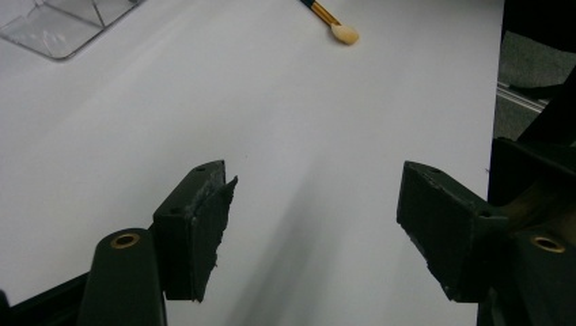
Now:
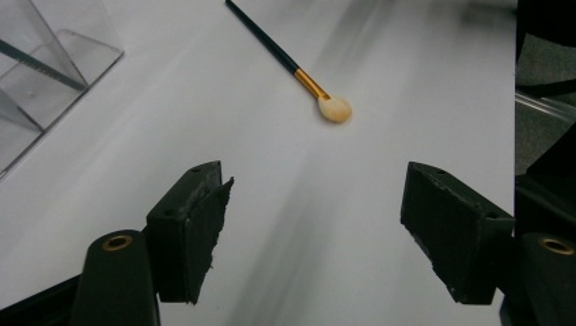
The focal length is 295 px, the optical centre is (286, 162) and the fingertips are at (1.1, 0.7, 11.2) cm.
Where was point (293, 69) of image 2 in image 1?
[310, 3]
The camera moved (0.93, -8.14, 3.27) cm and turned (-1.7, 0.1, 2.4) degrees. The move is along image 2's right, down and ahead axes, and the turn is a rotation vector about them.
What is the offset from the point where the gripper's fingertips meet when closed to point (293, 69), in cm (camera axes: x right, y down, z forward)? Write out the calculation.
Match in image 1: (310, 3)
Lens distortion: small
Corrected for the turn = (310, 3) rotated by (1.7, -0.1, -2.4) degrees = (303, -9)
Parallax in y = -9 - 69 = -78 px
Pixels from centre = -9 - 162 = -171 px
Depth = (focal length * move down - pixels from centre * move ahead) / parallax = (295 * (-8.14) - (-171) * 3.27) / (-78) = (-2401.3 - (-559.17)) / (-78) = -1842.13 / (-78) = 23.6 cm
Right of the camera = (x - centre x) * depth / focal length = (293 - 286) * 23.6 / 295 = 0.6 cm
Down from the camera = (y - centre y) * depth / focal length = (69 - 162) * 23.6 / 295 = -7.4 cm
Offset = (right, down, depth) - fingertips = (0.6, -7.4, 23.6) - (1.1, 0.7, 11.2) = (-0.5, -8.1, 12.4) cm
Is that point where the fingertips would close? no
